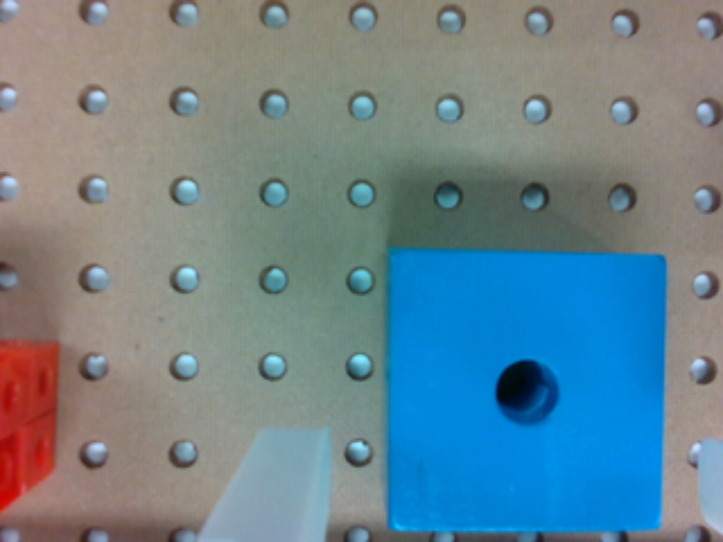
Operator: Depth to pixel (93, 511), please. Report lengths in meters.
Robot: About 0.200 meters.
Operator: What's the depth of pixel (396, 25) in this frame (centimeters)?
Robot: About 20.0 centimeters.
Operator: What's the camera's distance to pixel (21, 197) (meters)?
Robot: About 0.197 meters.
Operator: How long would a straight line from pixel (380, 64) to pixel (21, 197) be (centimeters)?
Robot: About 10.9 centimeters.
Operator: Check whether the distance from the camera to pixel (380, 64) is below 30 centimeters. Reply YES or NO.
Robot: YES.
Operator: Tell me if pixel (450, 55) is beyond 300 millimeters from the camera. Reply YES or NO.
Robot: NO.
